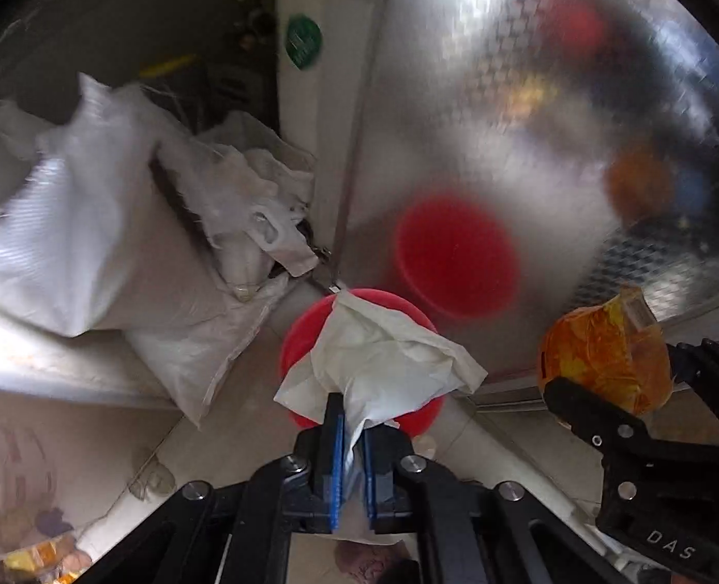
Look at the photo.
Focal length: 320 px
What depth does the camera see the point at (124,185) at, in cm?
The camera is 16.9 cm from the point at (124,185).

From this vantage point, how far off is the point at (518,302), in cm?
Somewhere near 28.6 cm.

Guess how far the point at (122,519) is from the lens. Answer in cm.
Maybe 39.5 cm.

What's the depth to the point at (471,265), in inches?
Looks like 11.8 in.

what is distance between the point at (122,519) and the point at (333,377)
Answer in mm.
About 719 mm, straight-line.

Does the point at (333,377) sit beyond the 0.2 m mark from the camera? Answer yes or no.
No.

